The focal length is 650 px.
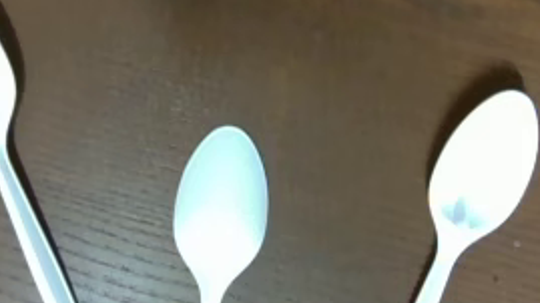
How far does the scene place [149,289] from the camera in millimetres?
267

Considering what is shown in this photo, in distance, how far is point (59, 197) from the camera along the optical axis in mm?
260

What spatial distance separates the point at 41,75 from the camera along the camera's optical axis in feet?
0.833

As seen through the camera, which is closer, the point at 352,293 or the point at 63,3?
the point at 63,3

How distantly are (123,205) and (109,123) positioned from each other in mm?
34

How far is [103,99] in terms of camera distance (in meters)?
0.257

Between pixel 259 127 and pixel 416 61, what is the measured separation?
68 mm

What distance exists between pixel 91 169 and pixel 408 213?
13.1cm

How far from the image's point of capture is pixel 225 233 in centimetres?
26.0

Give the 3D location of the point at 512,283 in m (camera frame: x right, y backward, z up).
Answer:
(0.102, -0.279, -0.056)

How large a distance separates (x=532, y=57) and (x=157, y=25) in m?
0.152

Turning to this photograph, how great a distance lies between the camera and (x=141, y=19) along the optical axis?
10.03 inches

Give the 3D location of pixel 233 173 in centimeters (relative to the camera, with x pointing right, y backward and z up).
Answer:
(-1.5, -26.1, -0.9)

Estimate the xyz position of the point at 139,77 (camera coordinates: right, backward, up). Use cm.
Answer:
(-5.2, -25.7, 3.0)

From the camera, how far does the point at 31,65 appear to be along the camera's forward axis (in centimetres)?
25.3

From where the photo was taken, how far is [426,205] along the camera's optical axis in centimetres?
27.2

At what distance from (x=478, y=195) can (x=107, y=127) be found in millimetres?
150

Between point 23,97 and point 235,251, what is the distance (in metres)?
0.105

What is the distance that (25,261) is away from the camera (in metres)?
0.262
